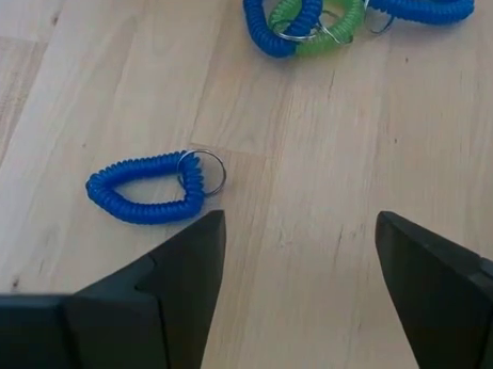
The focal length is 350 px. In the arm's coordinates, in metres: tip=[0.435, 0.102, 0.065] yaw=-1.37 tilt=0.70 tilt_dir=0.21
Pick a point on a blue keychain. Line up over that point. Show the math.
Blue keychain: at (144, 190)
Going straight down, the gripper lands at: (291, 256)
Gap right in the image: about -0.071 m
Gap up in the image: about 0.032 m
Image right, in the arm's axes = (cos(yaw), sin(yaw)) = (cos(-1.37), sin(-1.37)) = (0.199, -0.980)
Image up, in the arm's axes = (-sin(yaw), cos(yaw)) = (0.980, 0.199)
Move = gap right * image right + gap up * image up = -0.071 * (0.199, -0.980) + 0.032 * (0.980, 0.199) = (0.017, 0.076) m
New position = tip + move = (0.435, 0.102) + (0.017, 0.076) = (0.452, 0.178) m
Length of the move = sqrt(0.017^2 + 0.076^2) = 0.078 m
Already lined up (within 0.02 m)? 0.078 >= 0.02, so no
